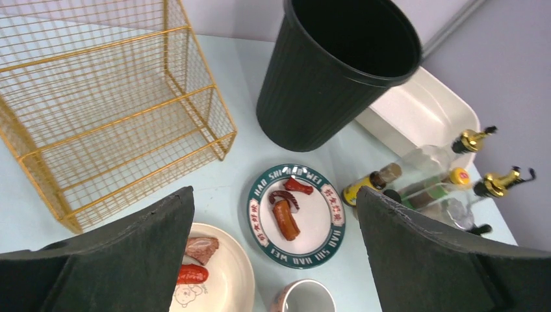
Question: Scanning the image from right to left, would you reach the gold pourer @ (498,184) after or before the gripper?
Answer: Before

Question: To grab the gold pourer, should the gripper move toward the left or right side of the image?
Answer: Right

